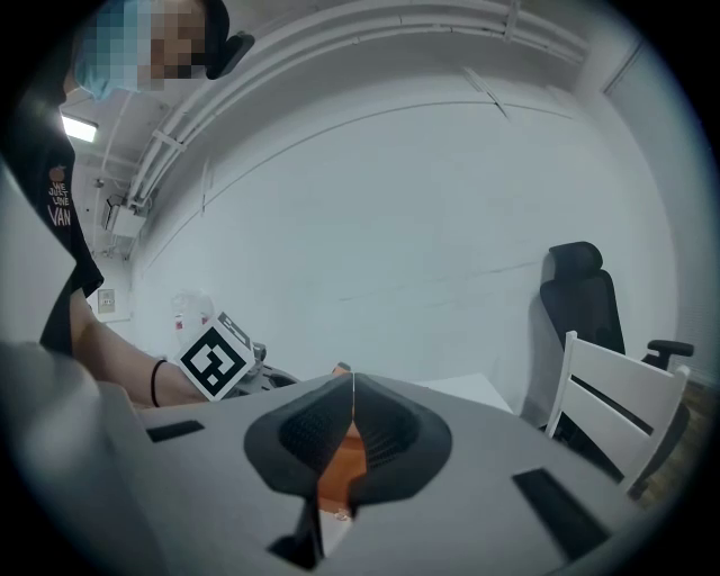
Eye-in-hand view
Tell me the distance from the camera to point <204, 295>. [centimetres] Just the number.

110.0

what is distance between point <294, 269> and point <403, 272>
[centimetres] Just the number.

56.9

Work out how far point <444, 358> is from the camera's viewpoint. [centimetres] Just the number.

69.8

Work out how far point <221, 264> is from the camera's viewpoint. [centimetres] Just the number.

106.0

Looking at this photo, what's the depth of point <350, 306>, in centimetres? Just the number.

80.9

Estimate how far from the lens point <403, 272> is. [centimetres] Just the number.

74.7

